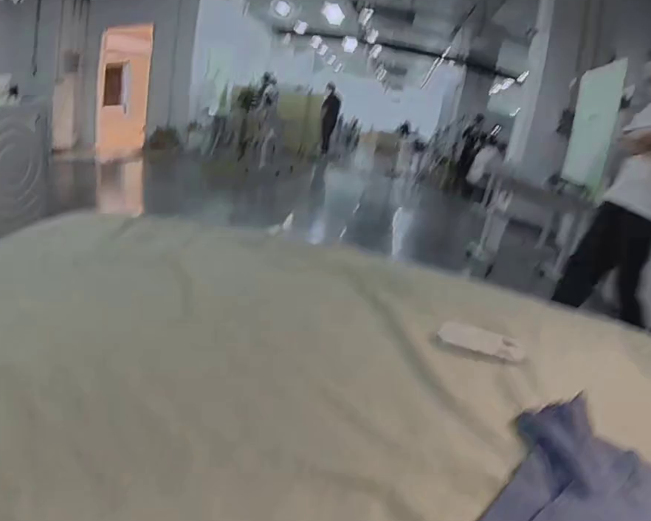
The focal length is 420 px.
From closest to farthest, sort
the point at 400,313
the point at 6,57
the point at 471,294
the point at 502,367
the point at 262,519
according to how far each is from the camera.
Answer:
the point at 262,519
the point at 502,367
the point at 400,313
the point at 471,294
the point at 6,57

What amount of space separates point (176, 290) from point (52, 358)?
0.844 feet

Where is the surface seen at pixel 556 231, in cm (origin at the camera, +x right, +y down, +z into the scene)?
(279.2, -50.3, 473.4)

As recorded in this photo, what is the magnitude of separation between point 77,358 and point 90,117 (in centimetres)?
758.1

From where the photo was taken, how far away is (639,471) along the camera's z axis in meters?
0.428

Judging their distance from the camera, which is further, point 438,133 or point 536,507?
point 438,133

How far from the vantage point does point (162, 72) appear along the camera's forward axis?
6418 mm

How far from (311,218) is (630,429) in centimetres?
327.0

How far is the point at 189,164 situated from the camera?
5571 mm

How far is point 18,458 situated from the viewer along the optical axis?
275 mm

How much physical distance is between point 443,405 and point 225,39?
290.65 inches

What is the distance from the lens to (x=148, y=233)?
3.080 feet

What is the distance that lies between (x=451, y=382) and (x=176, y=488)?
1.271 feet

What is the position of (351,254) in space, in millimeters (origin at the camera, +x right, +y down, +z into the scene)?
(62, -14, 1002)

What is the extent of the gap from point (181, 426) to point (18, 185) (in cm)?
246.8

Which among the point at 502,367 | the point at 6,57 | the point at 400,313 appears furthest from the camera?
the point at 6,57

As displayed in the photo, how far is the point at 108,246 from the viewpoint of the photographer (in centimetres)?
82.5

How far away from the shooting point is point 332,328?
62.3 cm

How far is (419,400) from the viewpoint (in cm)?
48.6

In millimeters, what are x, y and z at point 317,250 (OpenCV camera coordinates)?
(-18, -24, 984)

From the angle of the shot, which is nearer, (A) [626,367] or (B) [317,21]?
(A) [626,367]

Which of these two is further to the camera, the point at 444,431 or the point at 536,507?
the point at 444,431

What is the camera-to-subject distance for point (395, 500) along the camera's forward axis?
0.327 metres
